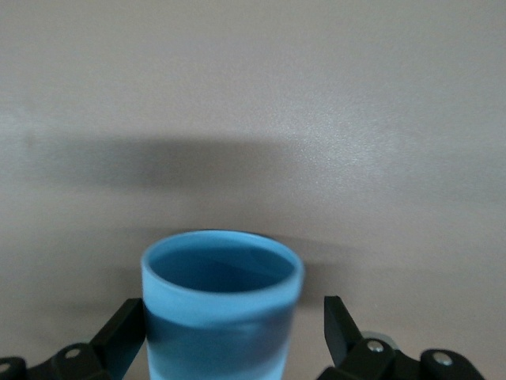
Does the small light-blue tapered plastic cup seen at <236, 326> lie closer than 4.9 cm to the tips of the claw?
Yes.
